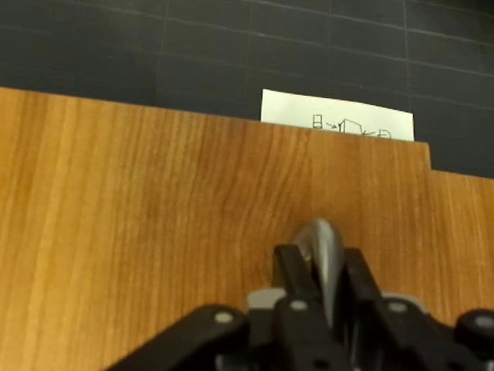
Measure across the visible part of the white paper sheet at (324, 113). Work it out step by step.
True size ≈ 18.3 cm
Edges: (261, 105), (413, 126)
Size in pixels = √((413 - 261)² + (126 - 105)²) = 153 px
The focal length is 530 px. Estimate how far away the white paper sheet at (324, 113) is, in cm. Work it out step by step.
Distance = focal length × true size / size in pixels = 530 × 18.3 / 153 = 63.4 cm
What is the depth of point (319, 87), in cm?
62.1
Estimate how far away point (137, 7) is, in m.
0.610
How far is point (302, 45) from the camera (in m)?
0.633
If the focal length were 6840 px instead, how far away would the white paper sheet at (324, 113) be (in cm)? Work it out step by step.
Distance = focal length × true size / size in pixels = 6840 × 18.3 / 153 = 818.1 cm
